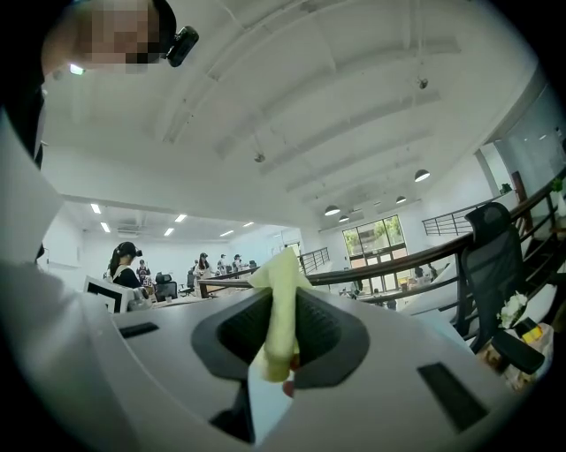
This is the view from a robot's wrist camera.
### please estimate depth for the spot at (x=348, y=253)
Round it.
6.16 m

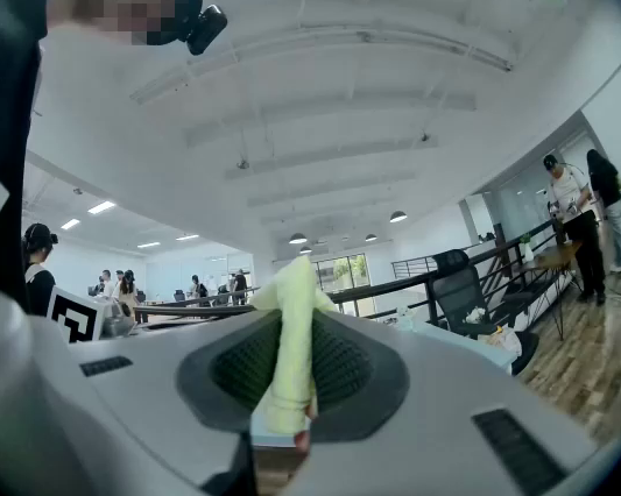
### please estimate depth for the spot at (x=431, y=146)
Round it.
3.66 m

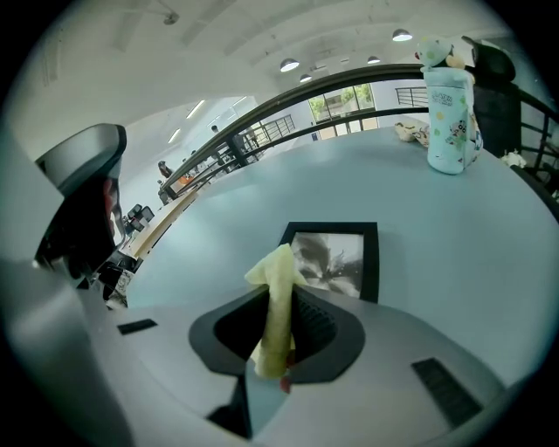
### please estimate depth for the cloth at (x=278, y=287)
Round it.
0.09 m

